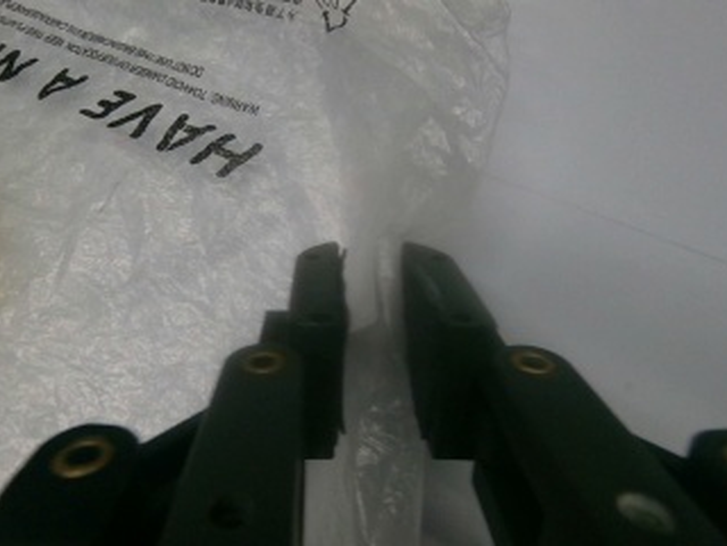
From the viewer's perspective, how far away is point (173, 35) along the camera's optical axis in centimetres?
15.8

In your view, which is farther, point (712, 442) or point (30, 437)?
point (30, 437)

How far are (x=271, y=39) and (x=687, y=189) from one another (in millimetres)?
129

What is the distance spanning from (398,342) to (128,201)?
2.96 inches

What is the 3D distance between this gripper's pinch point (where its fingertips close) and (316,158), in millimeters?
44

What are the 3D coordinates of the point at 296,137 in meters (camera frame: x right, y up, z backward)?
(-0.018, 0.037, -0.133)

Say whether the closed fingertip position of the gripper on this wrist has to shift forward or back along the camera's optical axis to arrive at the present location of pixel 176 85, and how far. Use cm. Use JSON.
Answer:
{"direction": "forward", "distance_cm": 3.3}

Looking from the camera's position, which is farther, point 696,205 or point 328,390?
point 696,205

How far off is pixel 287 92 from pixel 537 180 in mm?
75

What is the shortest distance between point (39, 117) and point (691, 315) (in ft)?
0.589

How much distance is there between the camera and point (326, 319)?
0.264 feet

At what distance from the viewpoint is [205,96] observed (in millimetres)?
142

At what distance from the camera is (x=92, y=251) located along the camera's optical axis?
0.107m

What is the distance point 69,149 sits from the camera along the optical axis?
12.9cm

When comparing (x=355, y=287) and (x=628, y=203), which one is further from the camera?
(x=628, y=203)

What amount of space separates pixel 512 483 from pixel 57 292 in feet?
0.306

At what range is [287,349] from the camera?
0.075m

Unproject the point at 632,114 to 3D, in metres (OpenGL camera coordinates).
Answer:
(0.077, 0.045, -0.146)

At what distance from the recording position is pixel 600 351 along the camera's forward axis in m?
0.114

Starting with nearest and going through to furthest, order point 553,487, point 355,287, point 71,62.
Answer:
point 553,487, point 355,287, point 71,62

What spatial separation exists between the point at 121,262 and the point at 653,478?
0.102 m

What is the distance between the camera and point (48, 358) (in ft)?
0.305

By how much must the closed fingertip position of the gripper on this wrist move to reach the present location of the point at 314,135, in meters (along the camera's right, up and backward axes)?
(-0.015, 0.046, -0.021)

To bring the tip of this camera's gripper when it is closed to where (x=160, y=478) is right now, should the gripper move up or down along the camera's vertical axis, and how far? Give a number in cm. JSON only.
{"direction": "down", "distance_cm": 1.9}

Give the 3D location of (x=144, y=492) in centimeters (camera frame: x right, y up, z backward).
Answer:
(-2.7, -2.7, -5.9)

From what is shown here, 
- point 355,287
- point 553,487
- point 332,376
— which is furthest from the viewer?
point 355,287

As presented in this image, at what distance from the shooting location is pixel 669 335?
115 mm
